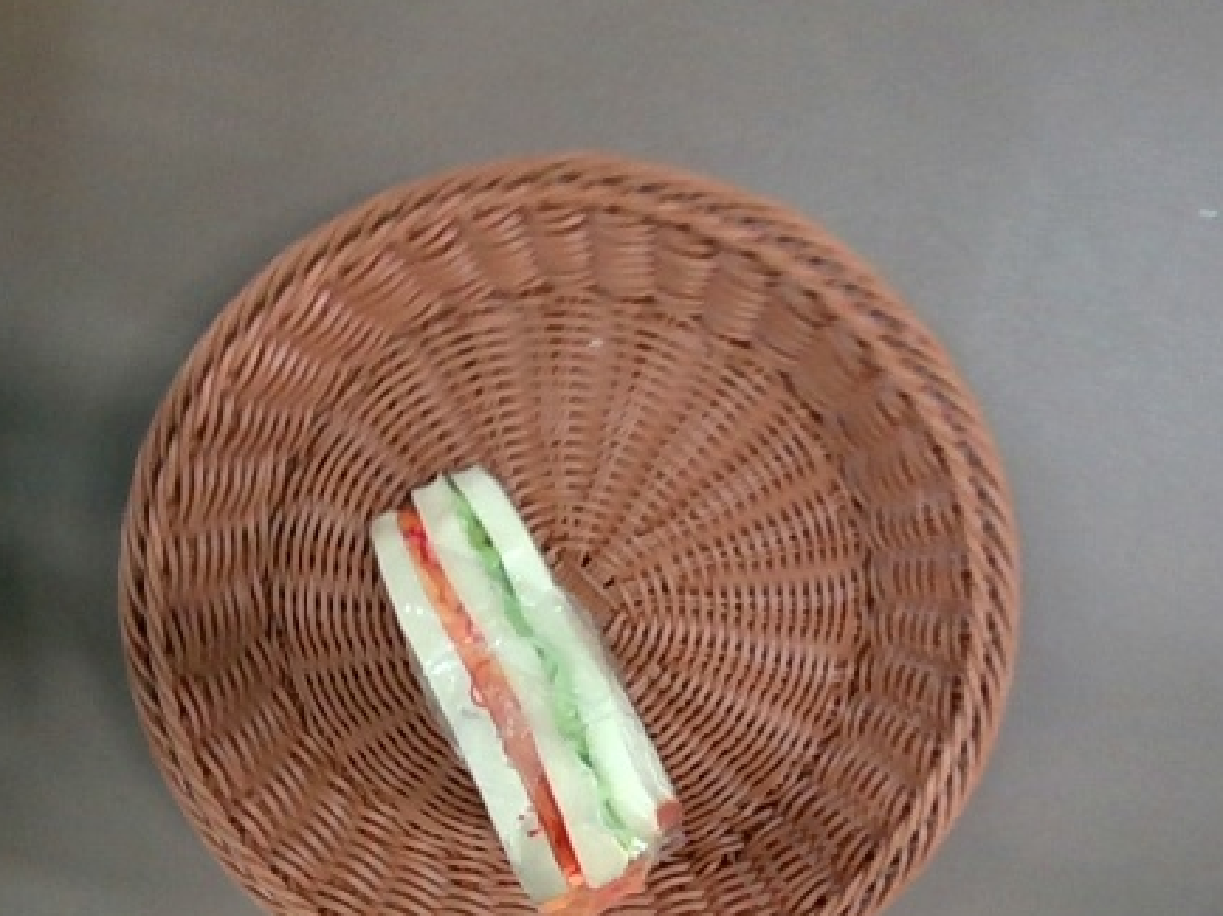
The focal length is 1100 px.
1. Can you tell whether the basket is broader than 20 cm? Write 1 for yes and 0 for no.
1
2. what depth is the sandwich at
Depth: 32.8 cm.
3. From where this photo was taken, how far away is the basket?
Roughly 37.9 cm from the viewpoint.
